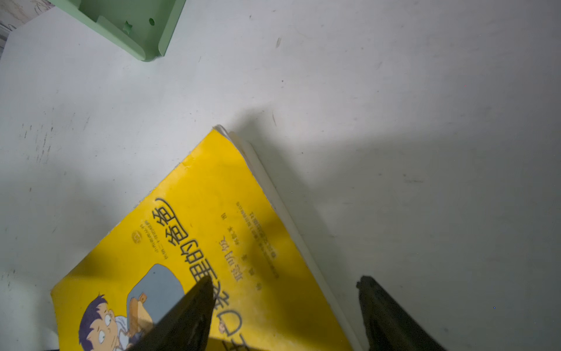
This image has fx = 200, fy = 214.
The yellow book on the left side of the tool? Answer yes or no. Yes.
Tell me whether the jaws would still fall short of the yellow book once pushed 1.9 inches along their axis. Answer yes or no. No.
